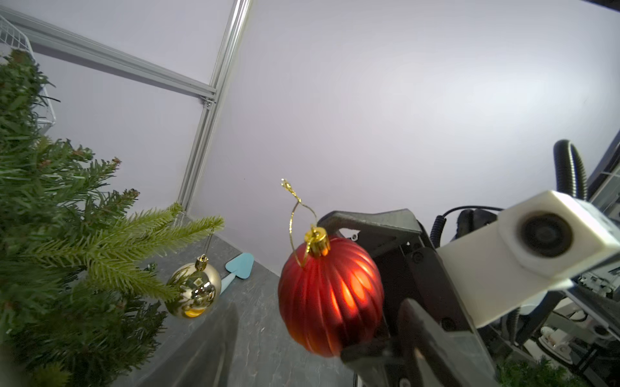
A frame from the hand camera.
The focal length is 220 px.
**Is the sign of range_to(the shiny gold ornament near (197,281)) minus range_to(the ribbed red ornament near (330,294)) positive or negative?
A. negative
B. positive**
B.

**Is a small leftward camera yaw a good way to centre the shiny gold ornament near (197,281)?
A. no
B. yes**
B.

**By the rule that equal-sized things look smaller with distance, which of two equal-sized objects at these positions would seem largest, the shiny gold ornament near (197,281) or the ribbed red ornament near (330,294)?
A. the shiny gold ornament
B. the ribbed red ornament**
B.

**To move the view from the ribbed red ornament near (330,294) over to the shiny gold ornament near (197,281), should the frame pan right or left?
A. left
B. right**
A.

